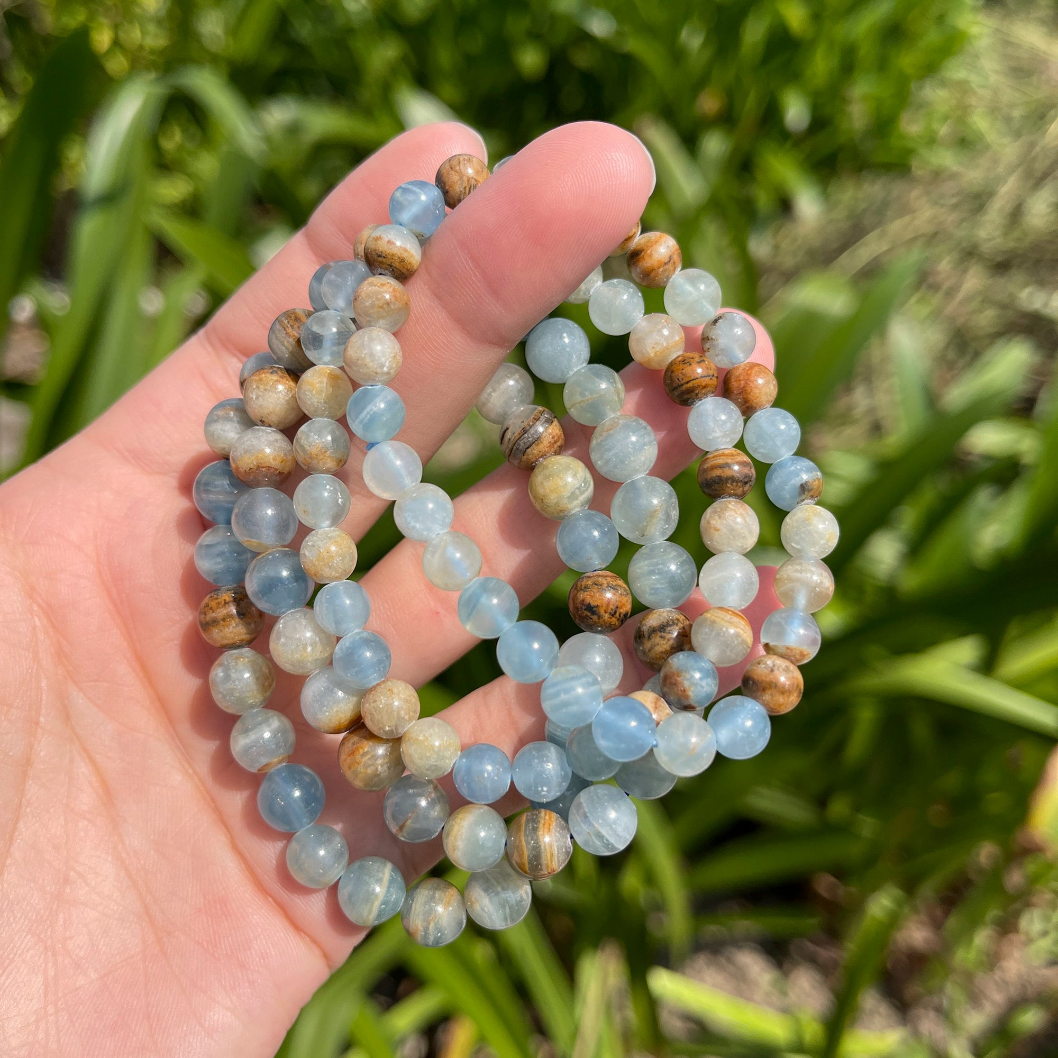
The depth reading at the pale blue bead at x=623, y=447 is 0.160 metres.
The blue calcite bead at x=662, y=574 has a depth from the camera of 0.160 metres.
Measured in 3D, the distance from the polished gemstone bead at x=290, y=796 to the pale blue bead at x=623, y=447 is 0.057 metres.
